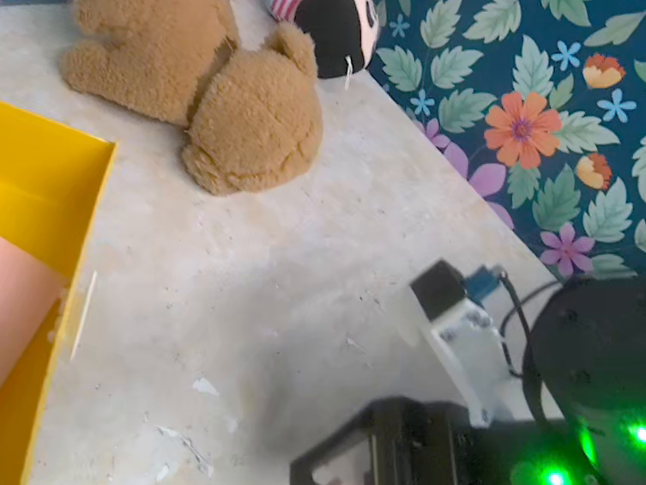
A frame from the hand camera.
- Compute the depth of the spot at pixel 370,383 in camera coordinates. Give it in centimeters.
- 48.6 cm, roughly.
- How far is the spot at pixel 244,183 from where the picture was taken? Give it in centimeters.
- I'd estimate 48.4 cm.
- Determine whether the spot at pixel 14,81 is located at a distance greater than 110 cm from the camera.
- Nope.
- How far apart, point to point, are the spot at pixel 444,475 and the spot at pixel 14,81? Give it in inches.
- roughly 17.6 in
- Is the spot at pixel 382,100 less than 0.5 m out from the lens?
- Nope.
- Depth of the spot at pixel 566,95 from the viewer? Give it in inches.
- Approximately 28.3 in.
